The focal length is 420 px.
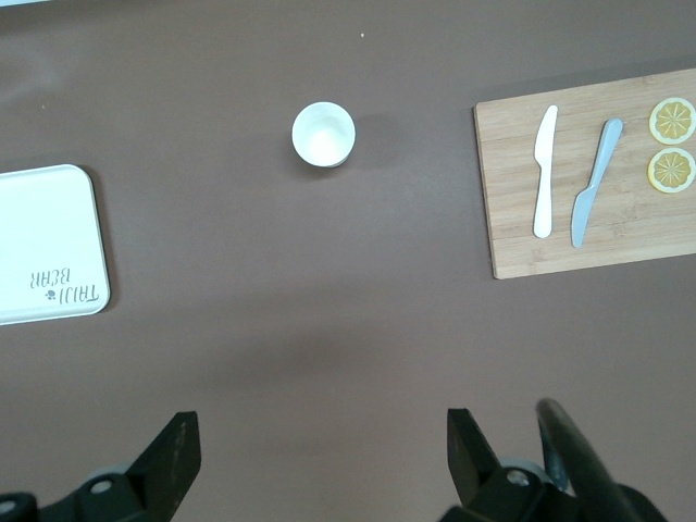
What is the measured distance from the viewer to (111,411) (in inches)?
25.11

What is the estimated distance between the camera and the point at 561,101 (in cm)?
54.9

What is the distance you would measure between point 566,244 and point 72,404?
0.762 metres

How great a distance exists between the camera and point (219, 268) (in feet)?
1.995

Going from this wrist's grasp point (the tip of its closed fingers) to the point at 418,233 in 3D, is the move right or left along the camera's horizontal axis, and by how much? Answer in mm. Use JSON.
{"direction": "right", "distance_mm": 104}

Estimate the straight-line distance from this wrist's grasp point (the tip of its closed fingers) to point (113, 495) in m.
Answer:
0.079

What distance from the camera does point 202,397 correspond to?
0.626 metres

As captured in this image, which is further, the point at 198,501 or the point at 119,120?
the point at 198,501

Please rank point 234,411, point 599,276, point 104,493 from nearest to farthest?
point 104,493
point 599,276
point 234,411

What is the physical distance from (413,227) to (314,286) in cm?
16.2

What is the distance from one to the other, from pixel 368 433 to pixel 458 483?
512 millimetres

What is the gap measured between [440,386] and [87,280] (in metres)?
0.541

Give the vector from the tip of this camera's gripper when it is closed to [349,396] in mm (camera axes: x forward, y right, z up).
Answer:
(446, 9, -134)

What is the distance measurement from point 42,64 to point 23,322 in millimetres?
382

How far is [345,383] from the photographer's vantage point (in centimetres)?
60.9

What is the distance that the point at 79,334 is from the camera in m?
0.630

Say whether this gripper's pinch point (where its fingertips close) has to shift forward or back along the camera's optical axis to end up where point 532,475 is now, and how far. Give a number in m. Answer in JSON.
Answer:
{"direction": "back", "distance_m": 0.062}

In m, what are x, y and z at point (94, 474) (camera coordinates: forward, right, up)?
(0.649, -0.400, -0.330)

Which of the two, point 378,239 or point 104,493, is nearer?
point 104,493

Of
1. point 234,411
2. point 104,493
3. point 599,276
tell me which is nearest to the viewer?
point 104,493

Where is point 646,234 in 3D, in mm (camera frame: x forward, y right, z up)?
(556, 395, 38)

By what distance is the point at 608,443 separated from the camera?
0.591 meters

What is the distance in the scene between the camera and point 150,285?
617 millimetres

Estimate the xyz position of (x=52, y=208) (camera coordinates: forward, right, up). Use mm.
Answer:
(614, -439, 80)

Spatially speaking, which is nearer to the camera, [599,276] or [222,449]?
[599,276]

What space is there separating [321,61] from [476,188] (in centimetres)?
27.6

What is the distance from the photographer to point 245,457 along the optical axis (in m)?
0.629
